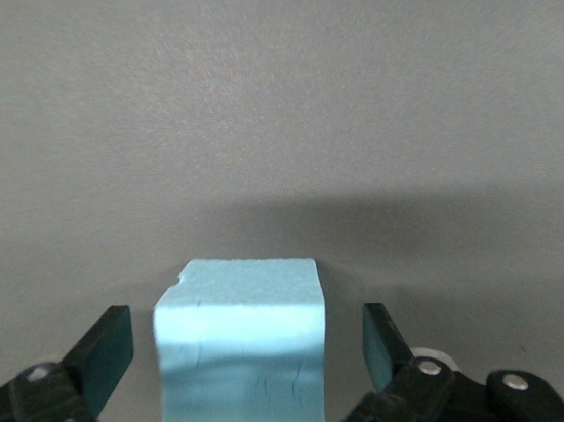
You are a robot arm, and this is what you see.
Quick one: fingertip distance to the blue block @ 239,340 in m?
0.035
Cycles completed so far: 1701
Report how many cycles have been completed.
1701 cycles
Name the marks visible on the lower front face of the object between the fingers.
thin dark scratches or cracks
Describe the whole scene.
A light blue block with a chipped top corner sits on a plain grey surface, between two dark gripper fingers. A band of bright light crosses the block's front, and a soft shadow falls on the surface behind it.
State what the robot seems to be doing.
lining up to grasp a block
